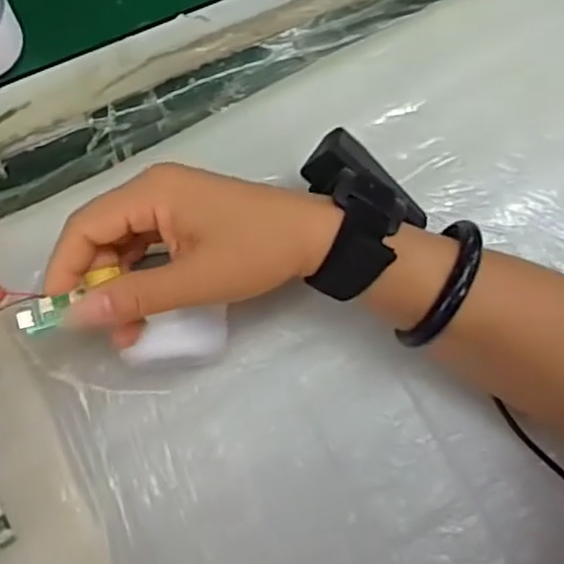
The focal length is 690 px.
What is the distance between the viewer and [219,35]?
0.449m

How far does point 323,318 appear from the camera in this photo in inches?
15.73

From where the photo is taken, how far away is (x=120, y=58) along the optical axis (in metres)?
0.440

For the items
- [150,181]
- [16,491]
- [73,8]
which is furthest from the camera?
[73,8]

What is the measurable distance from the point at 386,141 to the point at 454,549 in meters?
0.233

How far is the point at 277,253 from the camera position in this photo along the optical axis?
1.022 ft

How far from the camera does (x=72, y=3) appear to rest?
0.460 metres

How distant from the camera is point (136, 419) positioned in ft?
1.274

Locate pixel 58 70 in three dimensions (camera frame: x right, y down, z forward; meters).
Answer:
(-0.147, -0.139, 0.435)

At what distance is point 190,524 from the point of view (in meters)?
0.376

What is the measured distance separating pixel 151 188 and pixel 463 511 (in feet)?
0.790

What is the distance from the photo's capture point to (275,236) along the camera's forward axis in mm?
309

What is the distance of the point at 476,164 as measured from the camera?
432mm

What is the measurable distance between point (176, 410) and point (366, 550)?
12.3cm

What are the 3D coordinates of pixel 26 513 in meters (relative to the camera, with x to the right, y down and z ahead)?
(-0.135, 0.121, 0.368)

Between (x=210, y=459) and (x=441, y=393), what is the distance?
5.25 inches

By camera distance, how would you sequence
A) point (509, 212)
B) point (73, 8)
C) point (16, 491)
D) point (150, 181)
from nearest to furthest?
point (150, 181)
point (16, 491)
point (509, 212)
point (73, 8)

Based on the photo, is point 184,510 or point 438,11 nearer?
point 184,510

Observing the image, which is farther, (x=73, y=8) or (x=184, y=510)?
(x=73, y=8)

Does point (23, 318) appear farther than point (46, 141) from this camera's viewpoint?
No

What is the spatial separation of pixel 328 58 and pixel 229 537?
11.47 inches

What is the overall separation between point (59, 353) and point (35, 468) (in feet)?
0.203

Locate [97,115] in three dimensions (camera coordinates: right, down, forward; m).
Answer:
(-0.119, -0.108, 0.431)
